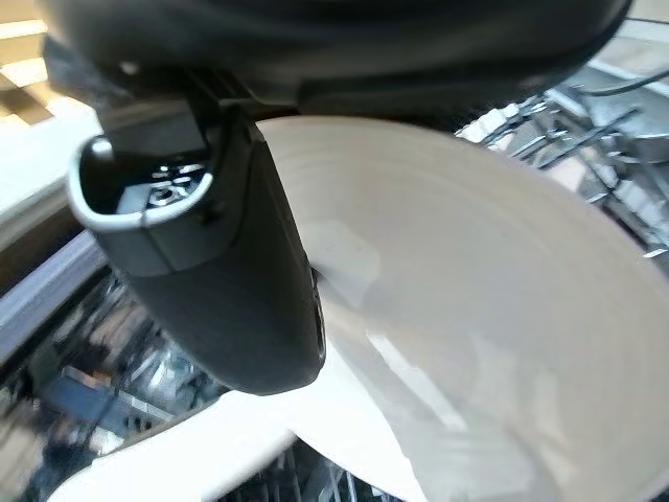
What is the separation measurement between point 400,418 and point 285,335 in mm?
132

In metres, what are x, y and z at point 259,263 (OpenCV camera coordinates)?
(-0.014, 0.000, 0.060)

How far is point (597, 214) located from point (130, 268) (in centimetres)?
9.9

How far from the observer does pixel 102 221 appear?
1.91 inches

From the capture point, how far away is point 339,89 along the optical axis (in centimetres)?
4.9

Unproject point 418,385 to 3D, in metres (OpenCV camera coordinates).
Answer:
(0.043, 0.063, 0.159)

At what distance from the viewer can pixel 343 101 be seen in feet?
0.171

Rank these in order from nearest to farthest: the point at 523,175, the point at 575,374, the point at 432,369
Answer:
the point at 523,175
the point at 575,374
the point at 432,369

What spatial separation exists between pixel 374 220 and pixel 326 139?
34mm

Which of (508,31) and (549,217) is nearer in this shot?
(508,31)

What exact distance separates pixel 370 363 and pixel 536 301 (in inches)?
3.52

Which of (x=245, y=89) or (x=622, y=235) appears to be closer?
(x=245, y=89)

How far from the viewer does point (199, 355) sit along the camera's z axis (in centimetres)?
7.3

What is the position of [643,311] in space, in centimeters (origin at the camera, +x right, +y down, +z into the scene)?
(8.2, 1.3, 8.2)

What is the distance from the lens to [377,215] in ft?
0.340

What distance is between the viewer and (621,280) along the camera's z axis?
0.265ft

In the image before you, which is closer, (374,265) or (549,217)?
(549,217)

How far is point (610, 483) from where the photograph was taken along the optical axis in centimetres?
11.3

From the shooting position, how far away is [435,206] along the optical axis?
91 millimetres

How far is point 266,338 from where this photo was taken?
7.2 centimetres

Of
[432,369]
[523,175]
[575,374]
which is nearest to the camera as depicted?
[523,175]

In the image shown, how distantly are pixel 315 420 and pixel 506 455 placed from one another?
0.115 meters

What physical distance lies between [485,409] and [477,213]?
0.340 ft
